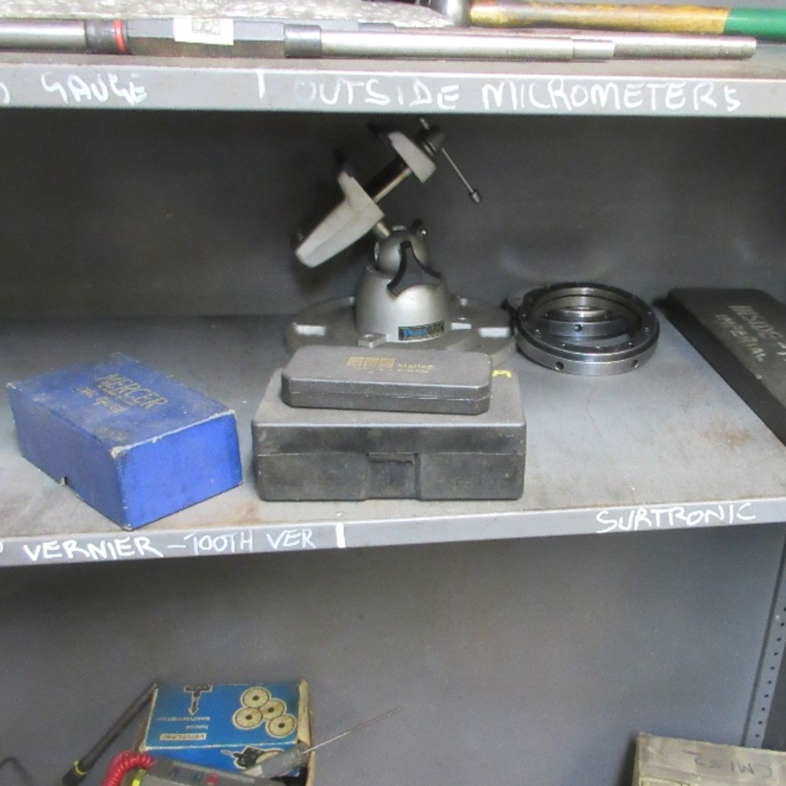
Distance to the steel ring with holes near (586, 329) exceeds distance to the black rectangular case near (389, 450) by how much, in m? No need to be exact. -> 0.25 m
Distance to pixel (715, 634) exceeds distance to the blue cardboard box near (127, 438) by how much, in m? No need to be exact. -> 0.64 m
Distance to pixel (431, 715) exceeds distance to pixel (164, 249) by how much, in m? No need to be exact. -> 0.33 m
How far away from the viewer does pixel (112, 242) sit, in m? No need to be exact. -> 1.11 m
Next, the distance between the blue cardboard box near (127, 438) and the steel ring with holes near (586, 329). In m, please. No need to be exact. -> 0.46 m
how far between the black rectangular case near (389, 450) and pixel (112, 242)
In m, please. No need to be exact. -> 0.43 m
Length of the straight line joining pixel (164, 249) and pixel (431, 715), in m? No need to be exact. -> 0.66 m
